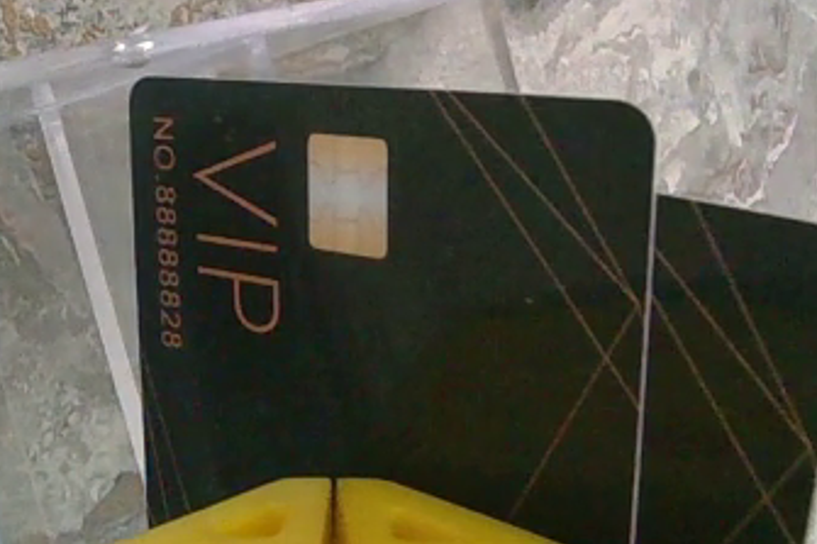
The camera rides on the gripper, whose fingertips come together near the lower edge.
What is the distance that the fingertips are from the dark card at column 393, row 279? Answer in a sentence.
The distance from the fingertips to the dark card at column 393, row 279 is 2.8 centimetres.
